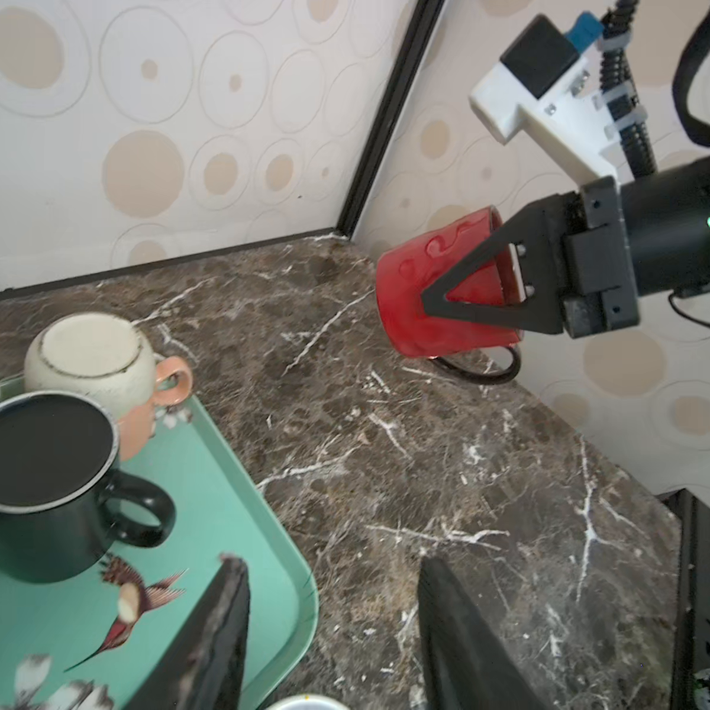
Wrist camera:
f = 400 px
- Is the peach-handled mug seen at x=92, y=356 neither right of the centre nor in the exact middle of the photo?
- yes
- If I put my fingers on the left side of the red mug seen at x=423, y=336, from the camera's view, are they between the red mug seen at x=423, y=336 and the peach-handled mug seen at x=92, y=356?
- yes
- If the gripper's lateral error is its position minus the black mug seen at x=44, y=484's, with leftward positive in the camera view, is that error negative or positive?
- negative
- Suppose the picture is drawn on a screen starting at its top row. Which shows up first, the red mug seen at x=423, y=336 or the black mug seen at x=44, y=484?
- the red mug
